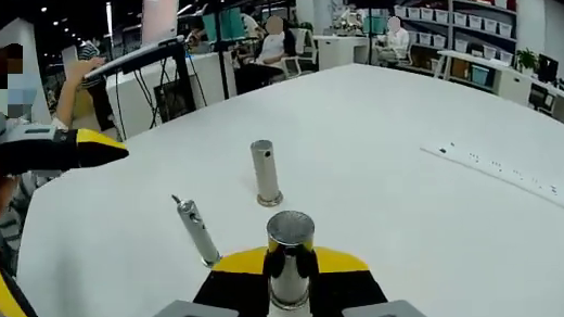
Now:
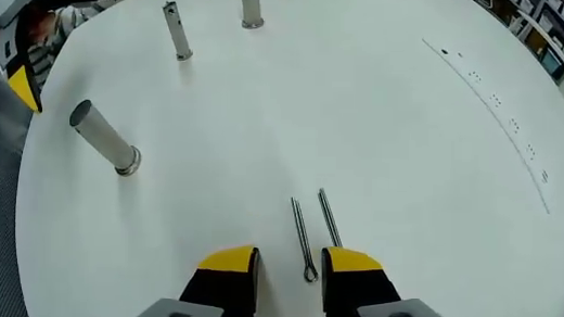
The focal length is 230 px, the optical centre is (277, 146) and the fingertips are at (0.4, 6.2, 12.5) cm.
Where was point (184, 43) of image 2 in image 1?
[213, 250]
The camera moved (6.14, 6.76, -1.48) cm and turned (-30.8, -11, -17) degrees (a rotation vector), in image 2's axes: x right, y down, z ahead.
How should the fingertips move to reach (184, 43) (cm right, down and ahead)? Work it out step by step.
Same point in image 1: (213, 250)
Lens distortion: too large to triangulate
Depth by eye: about 19.9 cm
Right of the camera: about -9.2 cm
Down from the camera: about -10.2 cm
Offset = (right, down, depth) - fingertips = (-9.2, -10.2, 19.9) - (0.4, 6.2, 12.5) = (-9.6, -16.4, 7.4) cm
Would closing now pinch that exact spot? no
